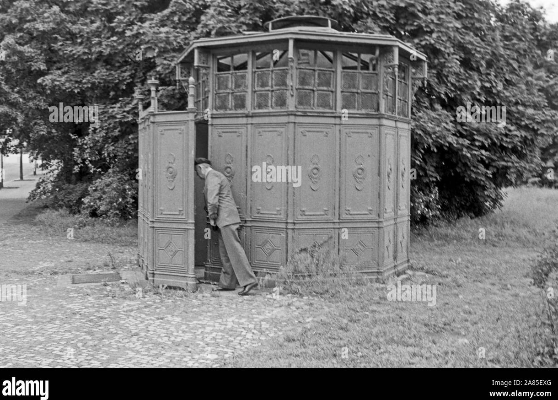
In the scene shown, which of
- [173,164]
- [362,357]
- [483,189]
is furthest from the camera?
[483,189]

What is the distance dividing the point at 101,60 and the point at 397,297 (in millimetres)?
11827

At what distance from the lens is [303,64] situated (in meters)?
11.1

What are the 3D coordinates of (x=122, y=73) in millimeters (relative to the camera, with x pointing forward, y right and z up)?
(17543, -4253, 3431)

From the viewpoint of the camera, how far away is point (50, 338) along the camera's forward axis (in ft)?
25.1

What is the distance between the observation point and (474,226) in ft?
62.8

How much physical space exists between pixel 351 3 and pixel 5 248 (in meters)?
10.5

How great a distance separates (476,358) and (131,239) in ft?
39.9

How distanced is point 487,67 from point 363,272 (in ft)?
32.2

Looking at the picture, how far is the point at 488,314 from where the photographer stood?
354 inches

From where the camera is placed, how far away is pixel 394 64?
11048mm

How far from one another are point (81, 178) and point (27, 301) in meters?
14.0

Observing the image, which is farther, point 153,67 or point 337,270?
point 153,67

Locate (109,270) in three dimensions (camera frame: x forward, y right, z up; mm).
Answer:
(12809, -3363, -1393)

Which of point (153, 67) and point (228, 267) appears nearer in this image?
point (228, 267)

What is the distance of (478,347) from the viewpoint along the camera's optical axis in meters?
7.19

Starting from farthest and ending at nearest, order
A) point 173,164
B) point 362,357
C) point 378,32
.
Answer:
1. point 378,32
2. point 173,164
3. point 362,357

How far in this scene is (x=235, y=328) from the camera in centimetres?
824

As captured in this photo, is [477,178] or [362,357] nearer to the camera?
[362,357]

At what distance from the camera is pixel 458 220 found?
799 inches

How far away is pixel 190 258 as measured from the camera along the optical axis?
34.3 ft

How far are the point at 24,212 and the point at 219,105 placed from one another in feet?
53.6

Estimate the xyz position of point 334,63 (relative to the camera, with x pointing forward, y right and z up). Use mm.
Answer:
(11013, 949, 2331)
